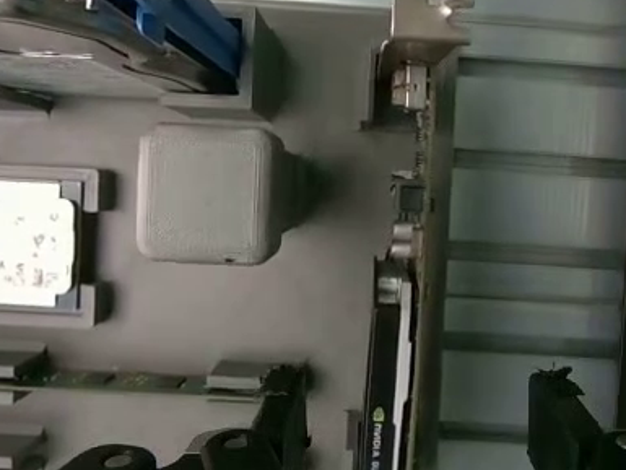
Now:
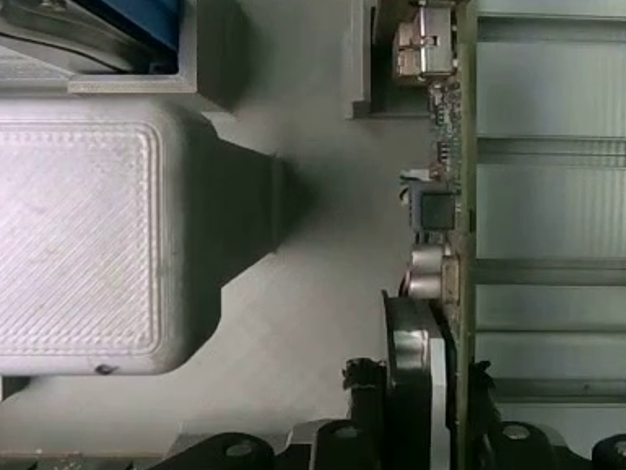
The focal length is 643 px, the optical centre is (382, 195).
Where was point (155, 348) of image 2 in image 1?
[254, 250]
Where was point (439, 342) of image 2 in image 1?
[408, 285]
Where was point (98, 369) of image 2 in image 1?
[226, 260]
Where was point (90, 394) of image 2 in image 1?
[153, 327]
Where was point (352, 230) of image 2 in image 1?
[356, 213]
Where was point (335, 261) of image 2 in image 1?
[342, 236]
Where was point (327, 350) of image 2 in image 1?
[333, 303]
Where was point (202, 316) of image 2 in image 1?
[274, 238]
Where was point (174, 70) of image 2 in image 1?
[235, 92]
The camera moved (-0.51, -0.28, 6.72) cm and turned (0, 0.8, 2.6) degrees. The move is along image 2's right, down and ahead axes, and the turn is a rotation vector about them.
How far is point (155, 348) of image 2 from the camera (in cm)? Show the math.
Same point in image 1: (254, 250)
Lens distortion: small
Without the rotation = (254, 250) rotated by (0, -0.8, -2.6) degrees = (247, 256)
Parallax in x = 247 − 155 = 92 px
Pixels from centre = 247 − 382 = -135 px
Depth = (focal length × move right − pixels from centre × move ahead) / parallax = (643 × (-0.51) − (-135) × 6.72) / 92 = (-327.93 − (-907.2)) / 92 = 579.27 / 92 = 6.3 cm
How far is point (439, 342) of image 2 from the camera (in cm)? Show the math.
Same point in image 1: (408, 285)
Lens distortion: small
Without the rotation = (408, 285) rotated by (0, -0.8, -2.6) degrees = (403, 284)
Parallax in y = 284 − 342 = -58 px
Pixels from centre = 284 − 195 = 89 px
Depth = (focal length × move down − pixels from centre × move ahead) / parallax = (643 × (-0.28) − 89 × 6.72) / (-58) = (-180.04 − 598.08) / (-58) = -778.12 / (-58) = 13.4 cm
